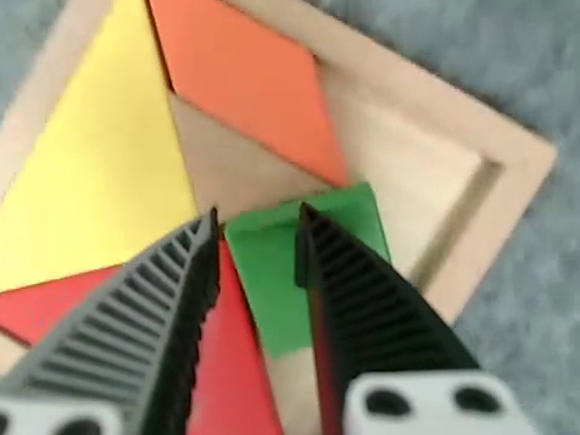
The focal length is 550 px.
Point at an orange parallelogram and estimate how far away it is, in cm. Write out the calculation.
Position in the image: (244, 79)
Opposite edges: (216, 118), (271, 28)
Span in the image = sqrt((271 - 216)**2 + (118 - 28)**2) = 105 px
True span ~ 2.6 cm
Depth = focal length * true span / span in the image = 550 * 2.6 / 105 = 13.6 cm
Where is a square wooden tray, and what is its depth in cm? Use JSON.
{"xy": [401, 73], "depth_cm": 13.5}
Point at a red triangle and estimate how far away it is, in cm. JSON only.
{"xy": [42, 305], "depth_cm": 14.5}
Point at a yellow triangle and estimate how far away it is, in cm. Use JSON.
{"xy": [98, 166], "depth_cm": 14.1}
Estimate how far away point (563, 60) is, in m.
0.142
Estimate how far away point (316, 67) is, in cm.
13.6
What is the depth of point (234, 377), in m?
0.144
